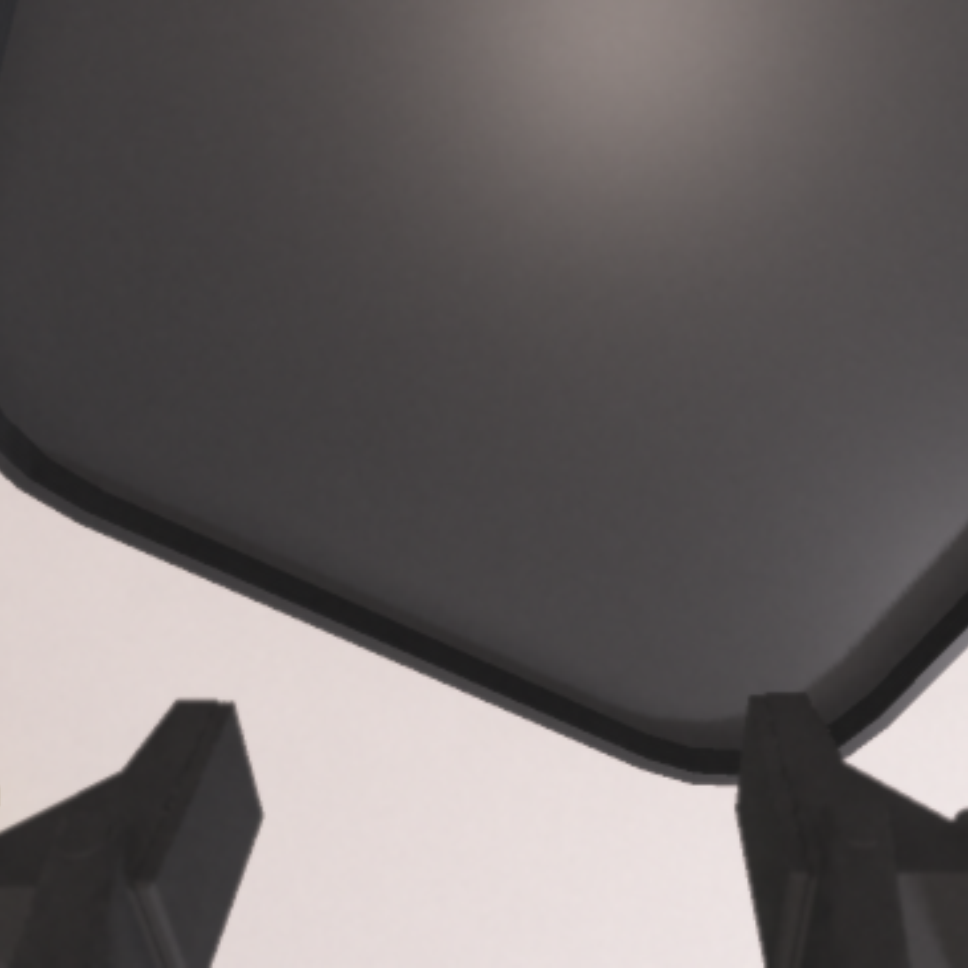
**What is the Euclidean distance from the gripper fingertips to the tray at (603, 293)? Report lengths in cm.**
around 11.9 centimeters

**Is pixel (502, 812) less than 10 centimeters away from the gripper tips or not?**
no

